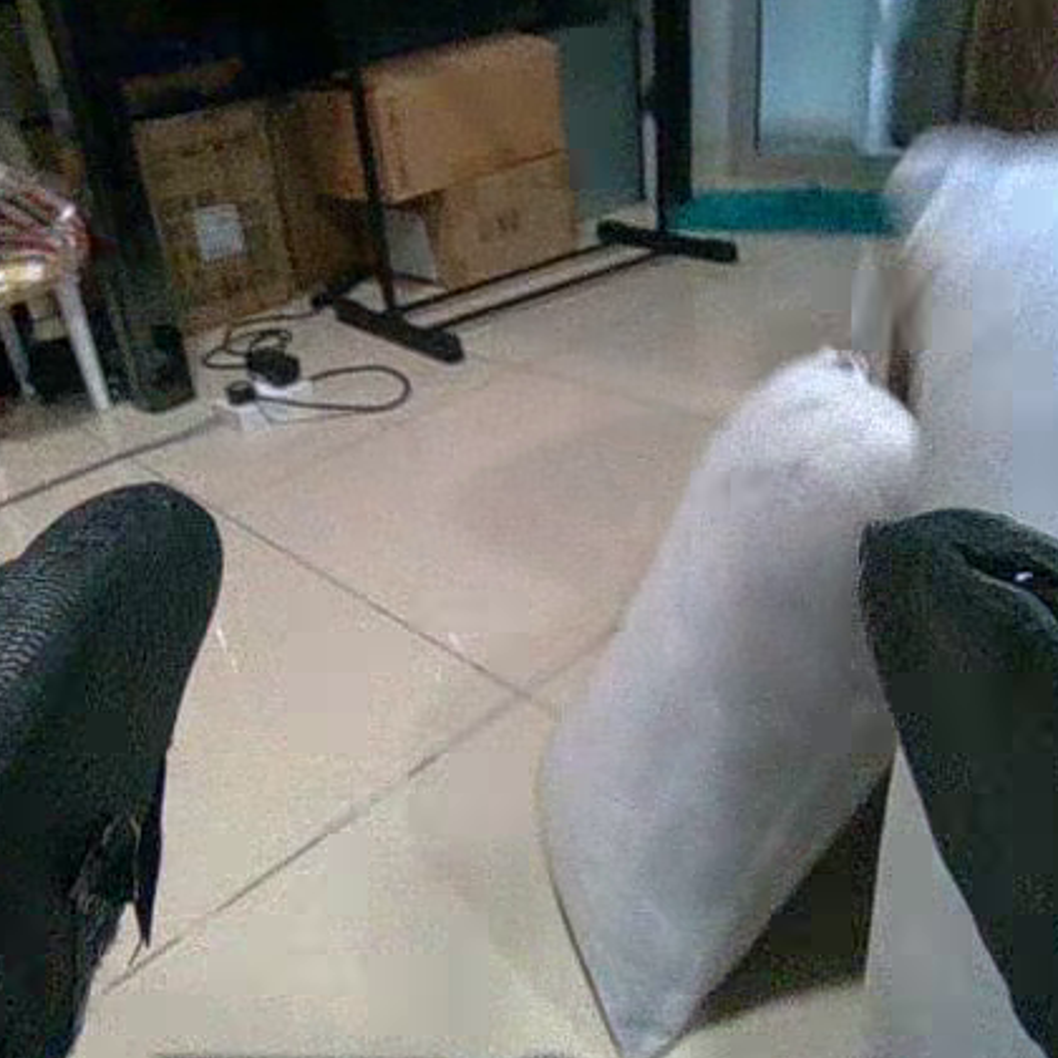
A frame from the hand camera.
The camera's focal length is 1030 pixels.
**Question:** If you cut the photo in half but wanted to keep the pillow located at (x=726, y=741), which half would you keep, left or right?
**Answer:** right

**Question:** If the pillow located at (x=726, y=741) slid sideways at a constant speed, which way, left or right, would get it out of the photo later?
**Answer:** left

